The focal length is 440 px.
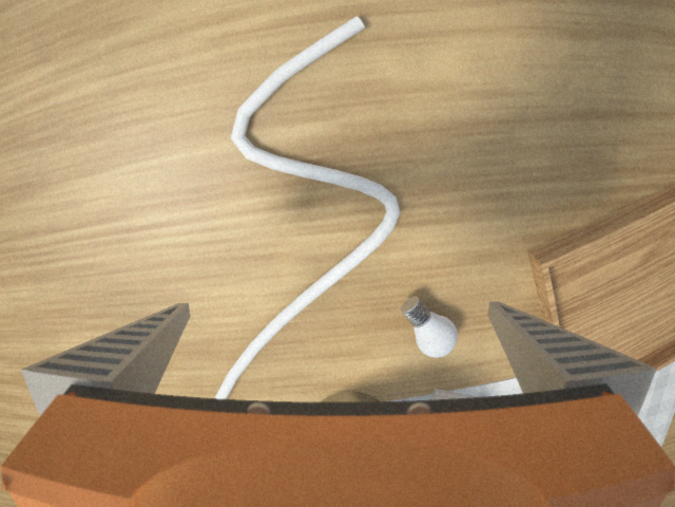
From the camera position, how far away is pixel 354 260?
0.708 feet

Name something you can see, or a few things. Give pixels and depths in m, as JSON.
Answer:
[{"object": "tray", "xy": [636, 276], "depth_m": 0.224}, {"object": "bulb", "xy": [429, 329], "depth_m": 0.218}]

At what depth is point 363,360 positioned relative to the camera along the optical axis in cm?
24.7

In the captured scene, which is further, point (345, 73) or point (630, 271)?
point (630, 271)

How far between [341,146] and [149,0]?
0.396 ft

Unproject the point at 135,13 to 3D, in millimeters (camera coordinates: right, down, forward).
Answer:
(-98, -118, 177)

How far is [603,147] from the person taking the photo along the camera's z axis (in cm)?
20.1

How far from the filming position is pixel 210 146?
20.2 cm

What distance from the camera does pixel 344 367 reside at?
0.817ft

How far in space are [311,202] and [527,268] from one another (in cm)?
12.3

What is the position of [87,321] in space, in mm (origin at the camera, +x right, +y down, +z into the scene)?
(-155, 43, 239)

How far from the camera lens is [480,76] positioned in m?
0.190

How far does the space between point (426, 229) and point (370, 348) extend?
0.075m

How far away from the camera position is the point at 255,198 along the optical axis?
8.36 inches

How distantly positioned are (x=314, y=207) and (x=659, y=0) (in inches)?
9.04

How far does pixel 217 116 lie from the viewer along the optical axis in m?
0.197
